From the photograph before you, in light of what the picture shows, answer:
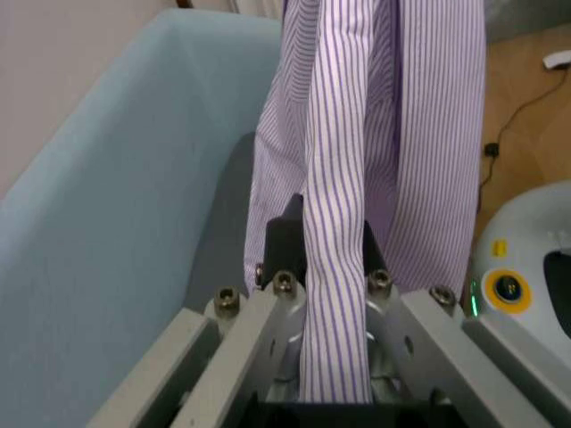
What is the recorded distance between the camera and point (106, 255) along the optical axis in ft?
1.994

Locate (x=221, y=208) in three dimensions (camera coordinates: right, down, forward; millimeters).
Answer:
(-191, -18, 919)

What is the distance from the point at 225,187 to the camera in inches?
37.91

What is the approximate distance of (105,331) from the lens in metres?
0.588

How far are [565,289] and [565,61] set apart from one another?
2.746 ft

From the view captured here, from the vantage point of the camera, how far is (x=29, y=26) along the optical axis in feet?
1.827

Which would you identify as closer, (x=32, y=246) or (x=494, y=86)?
(x=32, y=246)

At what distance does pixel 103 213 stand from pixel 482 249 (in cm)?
87.9

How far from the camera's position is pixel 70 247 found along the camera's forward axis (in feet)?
1.806

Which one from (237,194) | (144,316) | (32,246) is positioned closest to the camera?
(32,246)

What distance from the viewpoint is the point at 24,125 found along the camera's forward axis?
53.5 centimetres

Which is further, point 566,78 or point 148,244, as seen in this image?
point 566,78

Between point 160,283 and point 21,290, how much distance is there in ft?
0.913

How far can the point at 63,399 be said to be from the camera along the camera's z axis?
51.3 centimetres

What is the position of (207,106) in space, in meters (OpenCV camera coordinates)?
(-0.245, -0.271, 0.951)

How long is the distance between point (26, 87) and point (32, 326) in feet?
1.098

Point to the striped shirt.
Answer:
[357, 160]

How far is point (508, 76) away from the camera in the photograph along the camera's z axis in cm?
114.3
